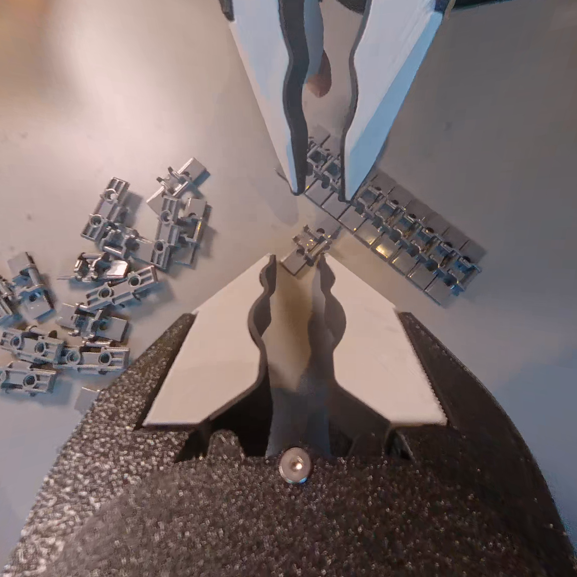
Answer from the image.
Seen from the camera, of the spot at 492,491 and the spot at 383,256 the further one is the spot at 383,256.
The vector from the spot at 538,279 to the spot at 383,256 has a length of 8.2 cm.
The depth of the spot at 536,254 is 14.4 cm.
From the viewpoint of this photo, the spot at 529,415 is 13.3 cm away.
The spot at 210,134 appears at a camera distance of 17.2 cm.
